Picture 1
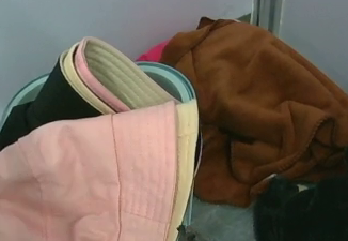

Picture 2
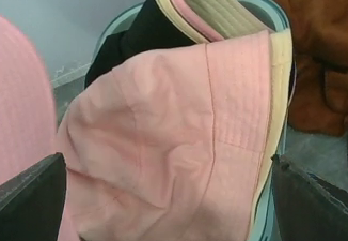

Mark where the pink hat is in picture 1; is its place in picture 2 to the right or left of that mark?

right

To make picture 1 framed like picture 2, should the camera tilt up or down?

down

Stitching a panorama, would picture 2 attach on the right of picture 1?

no

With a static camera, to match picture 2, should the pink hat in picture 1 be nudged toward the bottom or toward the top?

toward the top

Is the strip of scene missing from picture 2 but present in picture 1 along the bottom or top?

top

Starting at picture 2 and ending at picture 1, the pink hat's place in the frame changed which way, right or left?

left

